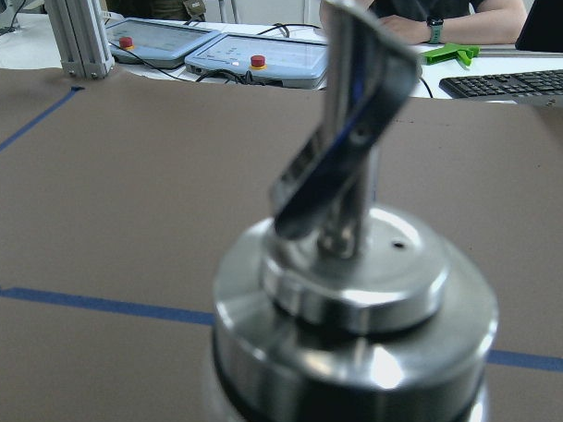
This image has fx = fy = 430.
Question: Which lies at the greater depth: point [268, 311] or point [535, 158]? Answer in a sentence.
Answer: Point [535, 158] is the more distant one.

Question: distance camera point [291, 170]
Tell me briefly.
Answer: Around 0.132 metres.

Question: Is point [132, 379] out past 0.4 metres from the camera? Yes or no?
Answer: no

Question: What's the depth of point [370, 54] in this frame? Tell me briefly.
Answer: Depth: 0.107 metres.

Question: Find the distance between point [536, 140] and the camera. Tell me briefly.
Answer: About 0.489 metres from the camera.

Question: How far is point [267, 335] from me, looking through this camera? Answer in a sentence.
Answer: I'd say 0.126 metres.

